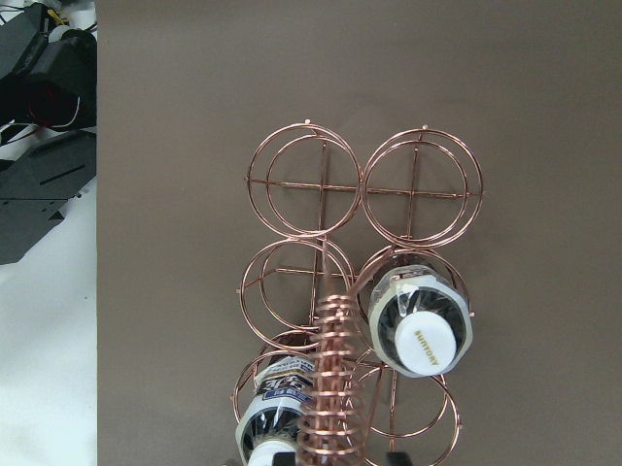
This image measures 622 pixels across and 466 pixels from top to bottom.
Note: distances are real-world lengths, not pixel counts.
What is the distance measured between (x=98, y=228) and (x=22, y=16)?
0.257m

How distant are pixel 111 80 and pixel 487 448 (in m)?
0.538

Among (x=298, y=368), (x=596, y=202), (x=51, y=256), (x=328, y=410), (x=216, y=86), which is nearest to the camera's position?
(x=328, y=410)

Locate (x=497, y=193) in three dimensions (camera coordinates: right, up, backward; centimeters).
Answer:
(17.5, 4.0, -42.6)

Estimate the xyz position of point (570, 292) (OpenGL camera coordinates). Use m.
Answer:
(0.241, -0.053, -0.419)

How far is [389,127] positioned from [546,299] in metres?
0.220

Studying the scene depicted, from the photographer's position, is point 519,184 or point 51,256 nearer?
point 519,184

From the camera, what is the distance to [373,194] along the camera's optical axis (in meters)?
0.446

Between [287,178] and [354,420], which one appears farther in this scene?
[287,178]

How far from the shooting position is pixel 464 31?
1.387 feet

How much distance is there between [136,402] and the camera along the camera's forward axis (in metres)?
0.501

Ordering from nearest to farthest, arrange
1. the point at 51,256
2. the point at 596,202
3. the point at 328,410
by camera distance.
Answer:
the point at 328,410 → the point at 596,202 → the point at 51,256

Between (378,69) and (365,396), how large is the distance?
32.5 centimetres

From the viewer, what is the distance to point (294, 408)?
0.981 ft

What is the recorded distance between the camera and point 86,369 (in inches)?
24.31

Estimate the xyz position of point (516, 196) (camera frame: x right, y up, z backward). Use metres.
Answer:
(0.192, 0.037, -0.423)

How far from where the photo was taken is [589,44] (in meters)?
0.406

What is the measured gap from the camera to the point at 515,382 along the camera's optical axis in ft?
1.417

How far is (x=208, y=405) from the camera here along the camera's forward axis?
0.487 metres

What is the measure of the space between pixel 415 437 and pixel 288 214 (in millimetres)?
258

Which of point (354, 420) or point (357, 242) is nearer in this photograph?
point (354, 420)

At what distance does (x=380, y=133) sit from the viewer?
0.441 m

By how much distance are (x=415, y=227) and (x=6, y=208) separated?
1.455 feet
